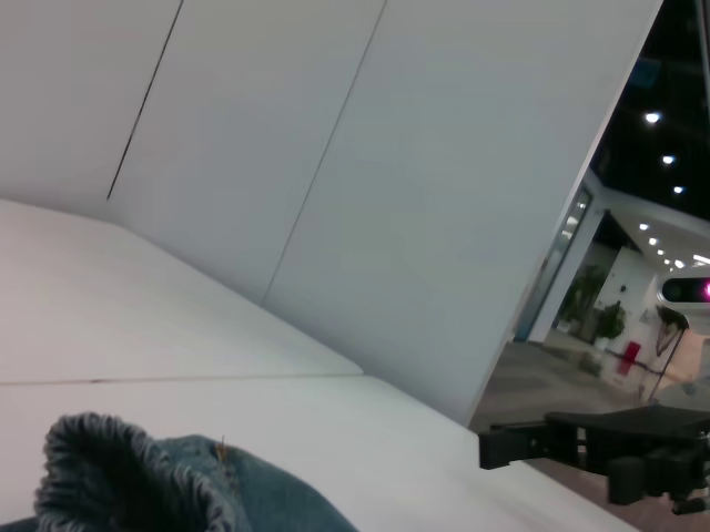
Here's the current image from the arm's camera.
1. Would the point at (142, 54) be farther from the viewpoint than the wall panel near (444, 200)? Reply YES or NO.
YES.
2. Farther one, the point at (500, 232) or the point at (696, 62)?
The point at (696, 62).
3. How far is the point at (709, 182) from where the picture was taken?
About 522.3cm.
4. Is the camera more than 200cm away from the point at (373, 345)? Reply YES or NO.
NO.
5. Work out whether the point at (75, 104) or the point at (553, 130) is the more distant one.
The point at (75, 104).
